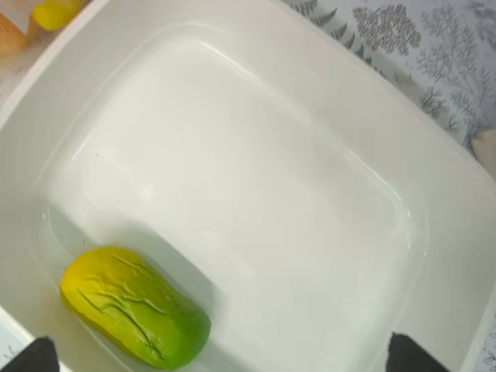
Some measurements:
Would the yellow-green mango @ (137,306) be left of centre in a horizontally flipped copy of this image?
no
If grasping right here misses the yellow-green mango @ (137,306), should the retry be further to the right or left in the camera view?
left
